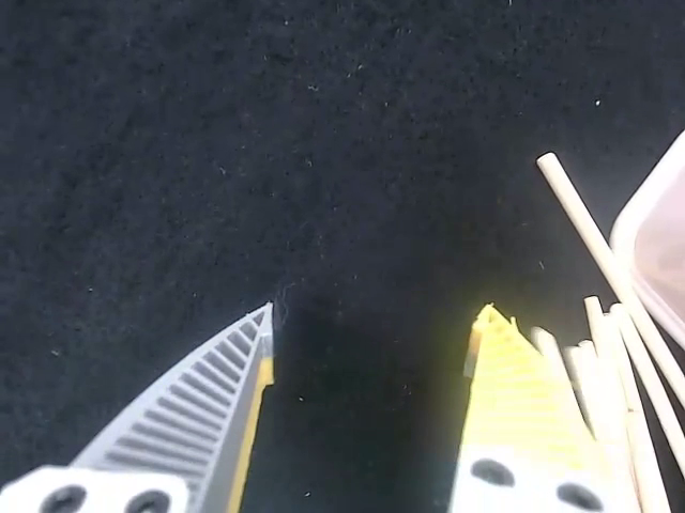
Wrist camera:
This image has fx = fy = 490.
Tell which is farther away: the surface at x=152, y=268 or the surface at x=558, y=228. The surface at x=558, y=228.
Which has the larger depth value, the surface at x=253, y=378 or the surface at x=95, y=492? The surface at x=253, y=378.
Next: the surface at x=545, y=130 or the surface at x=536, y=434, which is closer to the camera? The surface at x=536, y=434.
